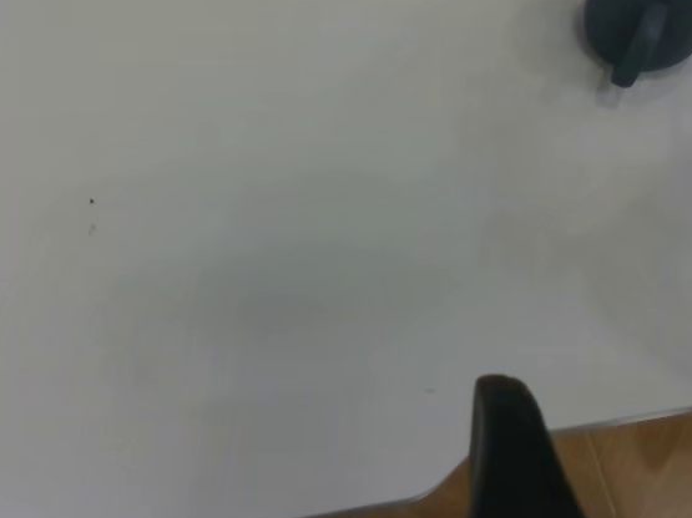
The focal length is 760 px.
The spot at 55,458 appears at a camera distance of 467 millimeters.
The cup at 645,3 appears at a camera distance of 531 millimeters.
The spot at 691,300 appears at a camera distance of 517 millimeters.
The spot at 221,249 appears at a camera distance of 526 millimeters.
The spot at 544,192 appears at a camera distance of 550 millimeters.
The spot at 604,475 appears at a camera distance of 1406 millimeters.
